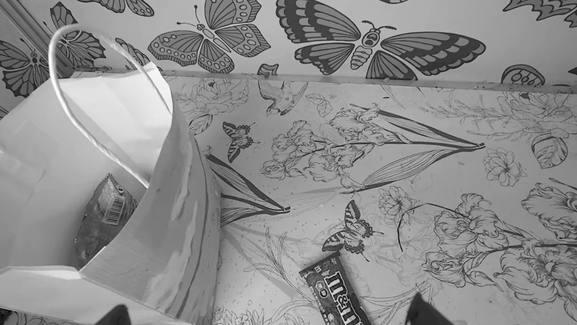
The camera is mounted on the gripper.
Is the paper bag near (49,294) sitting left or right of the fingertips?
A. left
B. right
A

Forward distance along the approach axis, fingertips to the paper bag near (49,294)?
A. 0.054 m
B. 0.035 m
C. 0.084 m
C

